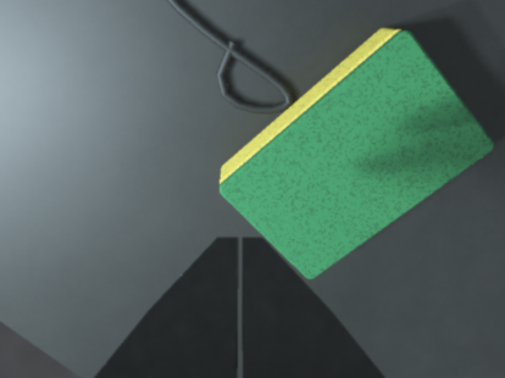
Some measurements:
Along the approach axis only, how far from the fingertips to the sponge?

5.3 cm

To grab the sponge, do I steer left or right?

Right

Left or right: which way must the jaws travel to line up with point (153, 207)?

Left

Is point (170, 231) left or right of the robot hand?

Left

